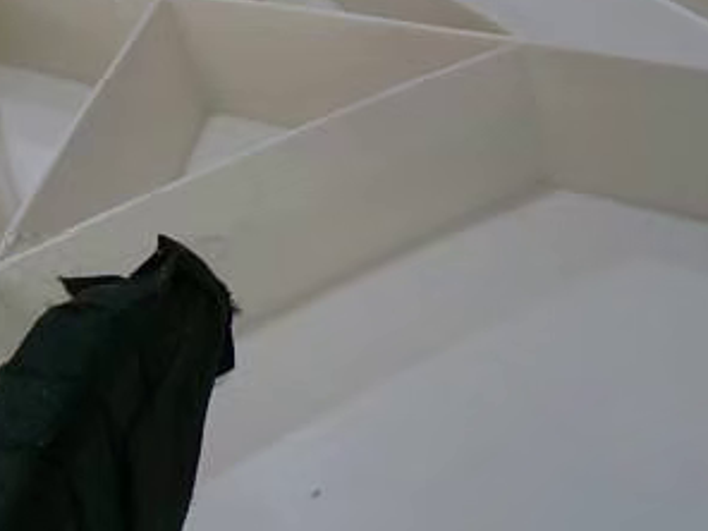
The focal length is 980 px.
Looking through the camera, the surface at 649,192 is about 18.3 cm away.
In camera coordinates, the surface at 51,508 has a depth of 6.8 cm.
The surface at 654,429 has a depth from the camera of 14.6 cm.
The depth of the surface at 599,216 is 18.4 cm.
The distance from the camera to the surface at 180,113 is 23.3 cm.
